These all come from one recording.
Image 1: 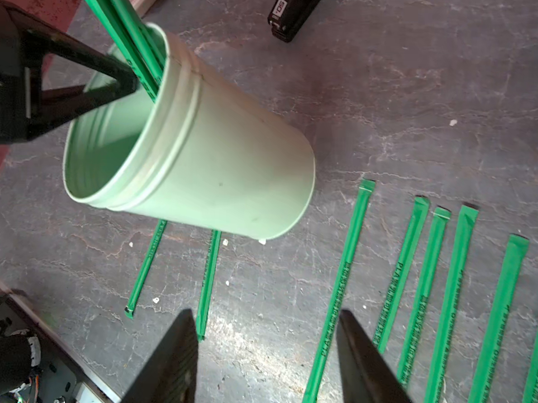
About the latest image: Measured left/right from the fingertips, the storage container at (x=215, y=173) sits 32 millimetres left.
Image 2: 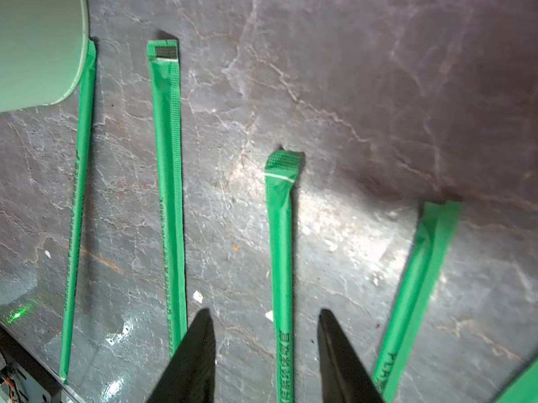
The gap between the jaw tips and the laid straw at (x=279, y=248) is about 43 millimetres.
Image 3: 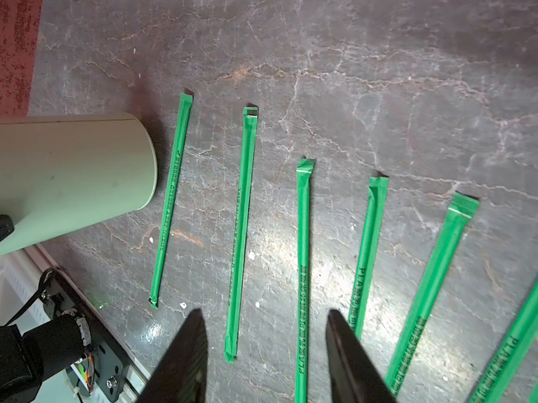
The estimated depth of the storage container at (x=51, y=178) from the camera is 245 millimetres.
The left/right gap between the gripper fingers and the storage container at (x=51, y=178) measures 176 millimetres left.
